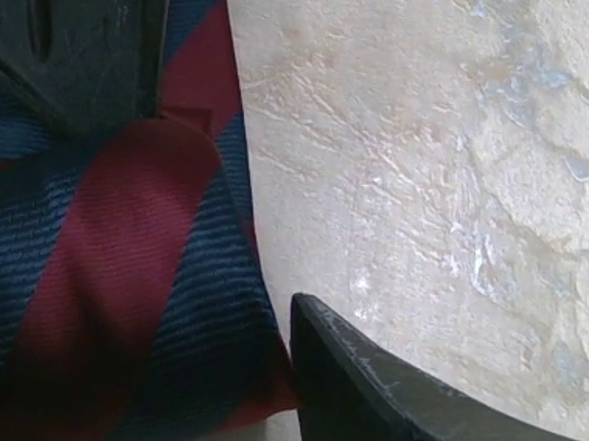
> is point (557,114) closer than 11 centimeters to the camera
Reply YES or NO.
NO
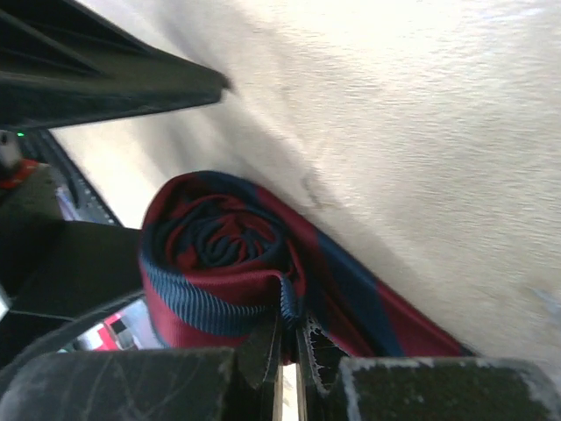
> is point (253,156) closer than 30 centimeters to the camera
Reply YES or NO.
YES
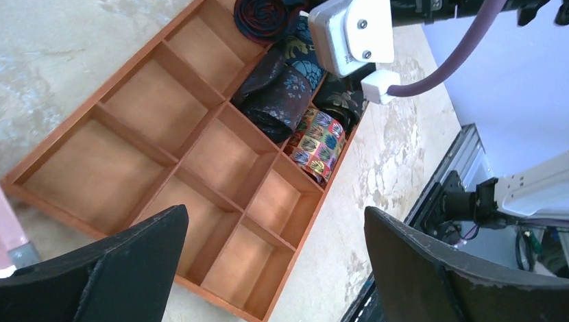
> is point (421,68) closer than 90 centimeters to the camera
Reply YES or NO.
YES
